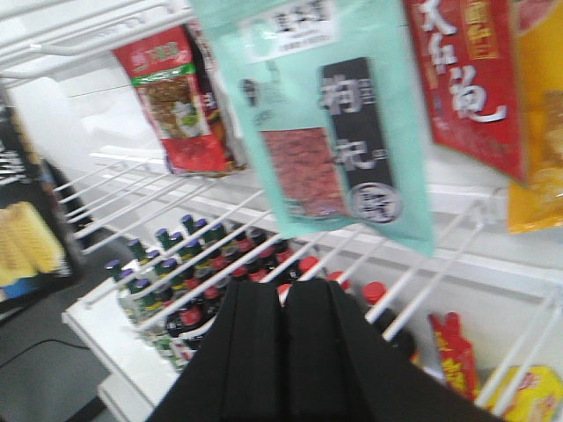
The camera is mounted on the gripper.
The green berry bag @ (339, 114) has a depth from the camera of 25.1 cm.
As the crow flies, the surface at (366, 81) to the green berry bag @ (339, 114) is 2.7 cm.
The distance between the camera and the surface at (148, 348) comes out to 107.6 cm.
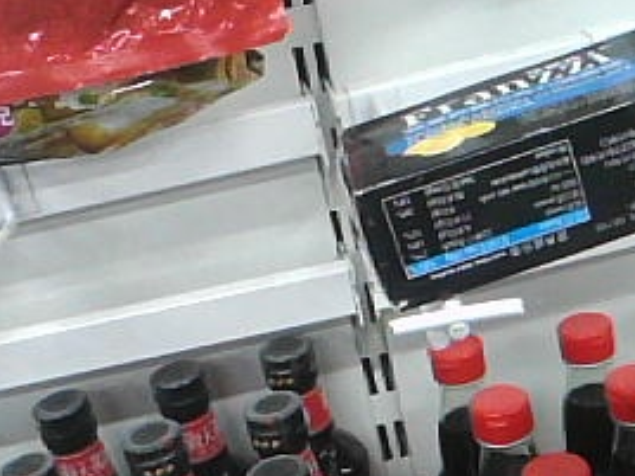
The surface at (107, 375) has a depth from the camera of 68.8 cm.
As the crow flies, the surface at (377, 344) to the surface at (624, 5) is 24.6 cm.
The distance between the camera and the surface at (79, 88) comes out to 53.4 cm.
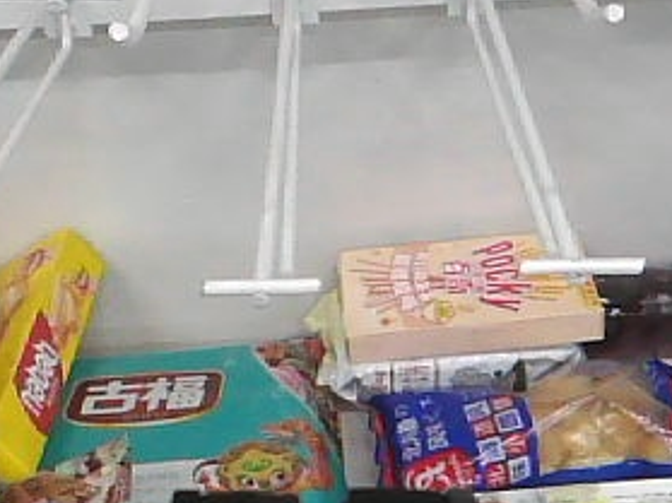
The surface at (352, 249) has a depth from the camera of 77.1 cm.
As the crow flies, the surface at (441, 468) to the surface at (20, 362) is 23.6 cm.
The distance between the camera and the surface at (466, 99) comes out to 71.8 cm.
